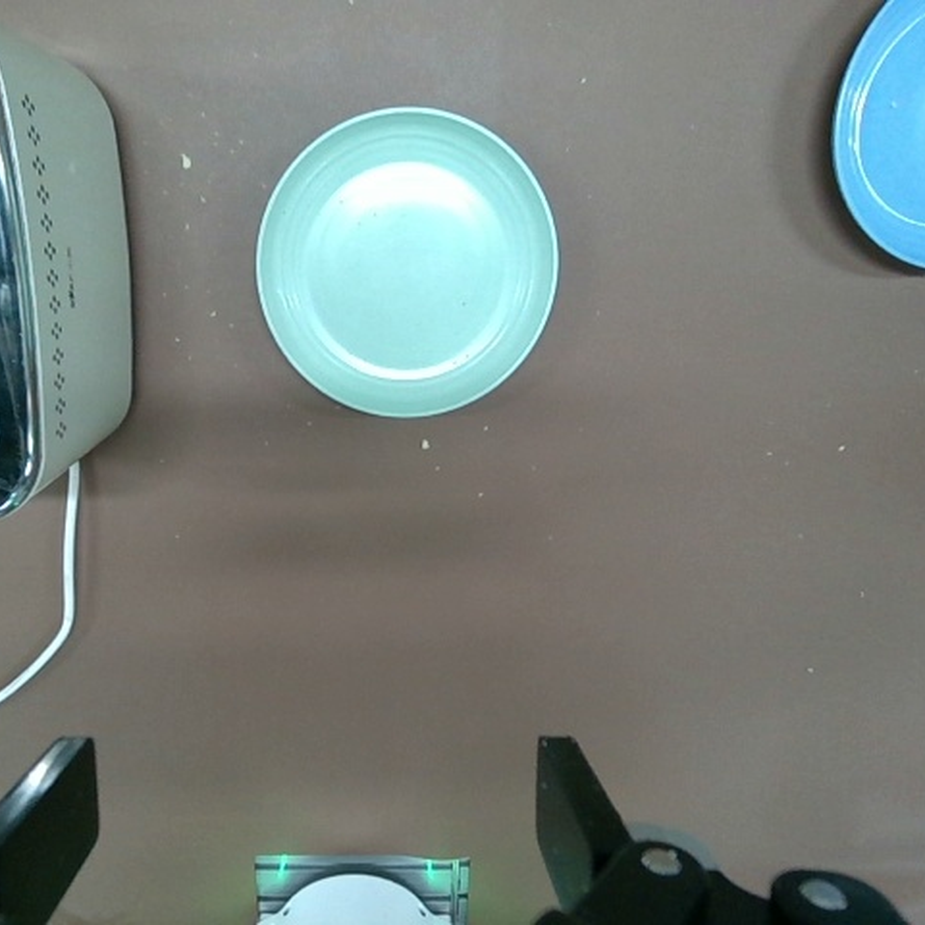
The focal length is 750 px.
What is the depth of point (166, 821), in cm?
65.9
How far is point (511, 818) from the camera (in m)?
0.660
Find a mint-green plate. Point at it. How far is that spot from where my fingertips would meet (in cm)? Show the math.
Where the fingertips would meet: at (319, 752), depth ~ 16.4 cm
Mint-green plate: at (407, 261), depth ~ 50.7 cm
Forward = object depth - fingertip depth = 50.7 - 16.4 = 34.3 cm
Right of the fingertips ~ 3.8 cm
Down from the fingertips ~ -20.5 cm
Total distance = sqrt(forward**2 + right**2 + down**2) = sqrt(34.3**2 + 3.8**2 + (-20.5)**2) = 40.1 cm
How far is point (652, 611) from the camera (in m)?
0.597
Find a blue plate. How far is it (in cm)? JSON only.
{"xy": [916, 132], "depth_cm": 47.7}
